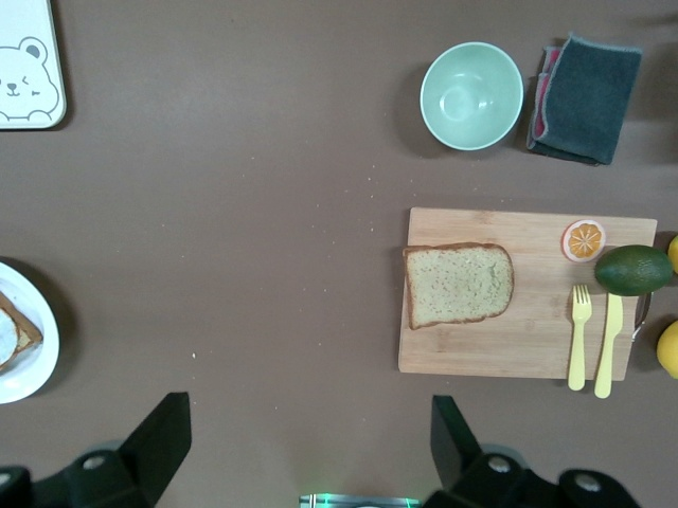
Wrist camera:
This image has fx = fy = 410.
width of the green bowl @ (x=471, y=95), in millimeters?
119 millimeters
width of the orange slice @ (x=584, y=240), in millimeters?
59 millimeters
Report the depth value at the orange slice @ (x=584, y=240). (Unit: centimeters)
54.2 centimeters
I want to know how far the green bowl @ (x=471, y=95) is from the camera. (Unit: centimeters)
50.9 centimeters
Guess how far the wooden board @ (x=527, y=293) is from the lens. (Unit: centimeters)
56.3 centimeters
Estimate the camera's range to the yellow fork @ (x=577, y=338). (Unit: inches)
22.5 inches
